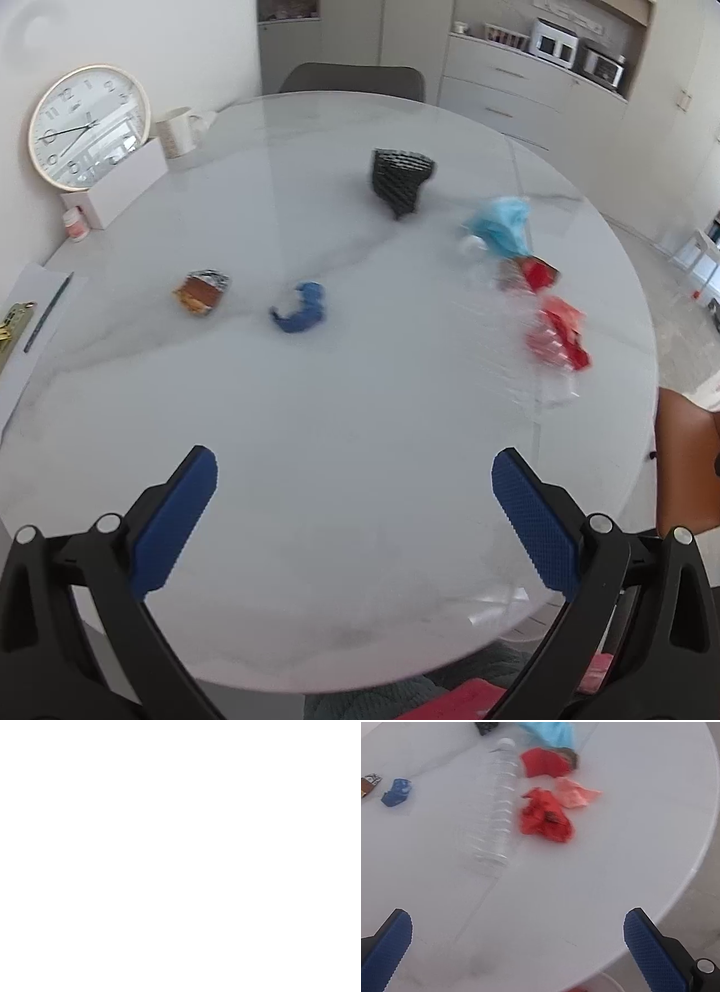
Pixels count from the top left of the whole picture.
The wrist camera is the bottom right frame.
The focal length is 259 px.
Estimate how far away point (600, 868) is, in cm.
28.8
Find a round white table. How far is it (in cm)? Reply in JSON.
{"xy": [643, 856], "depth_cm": 28.4}
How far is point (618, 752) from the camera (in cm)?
39.0
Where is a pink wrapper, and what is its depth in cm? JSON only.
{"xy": [574, 792], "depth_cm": 33.3}
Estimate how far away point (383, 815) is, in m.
0.431
